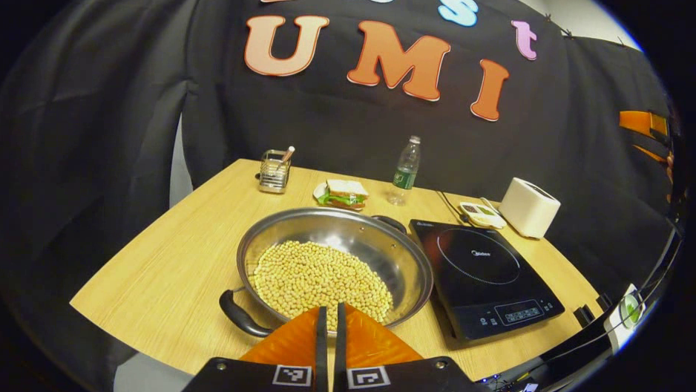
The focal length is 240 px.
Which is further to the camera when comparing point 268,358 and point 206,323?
point 206,323

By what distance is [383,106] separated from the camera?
811mm

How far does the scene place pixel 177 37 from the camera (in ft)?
1.655

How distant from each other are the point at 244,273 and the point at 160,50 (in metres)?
0.897

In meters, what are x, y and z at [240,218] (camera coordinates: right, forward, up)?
(-0.228, 0.464, -0.056)

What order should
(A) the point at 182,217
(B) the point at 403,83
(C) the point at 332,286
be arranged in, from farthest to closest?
(B) the point at 403,83
(A) the point at 182,217
(C) the point at 332,286

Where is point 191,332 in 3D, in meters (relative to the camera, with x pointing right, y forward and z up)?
(-0.187, 0.198, -0.194)

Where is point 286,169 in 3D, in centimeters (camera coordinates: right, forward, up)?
(-16.5, 61.3, 8.0)

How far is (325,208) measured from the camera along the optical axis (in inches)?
15.94

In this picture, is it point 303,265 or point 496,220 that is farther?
point 496,220

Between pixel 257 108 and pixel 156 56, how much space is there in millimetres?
494

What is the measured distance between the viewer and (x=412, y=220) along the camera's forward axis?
0.508m

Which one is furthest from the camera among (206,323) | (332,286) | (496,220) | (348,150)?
(348,150)

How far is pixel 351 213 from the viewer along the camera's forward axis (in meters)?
0.409

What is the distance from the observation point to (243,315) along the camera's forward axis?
199 millimetres

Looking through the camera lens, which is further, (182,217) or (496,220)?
(496,220)

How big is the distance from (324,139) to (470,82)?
638 millimetres

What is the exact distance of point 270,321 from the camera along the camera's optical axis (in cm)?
25.2

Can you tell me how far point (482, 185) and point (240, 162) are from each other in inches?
37.70

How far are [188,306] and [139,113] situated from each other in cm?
74.9

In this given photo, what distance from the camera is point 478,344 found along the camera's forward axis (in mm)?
243

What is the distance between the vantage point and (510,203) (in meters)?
0.663

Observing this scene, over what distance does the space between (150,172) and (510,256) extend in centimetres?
110.5
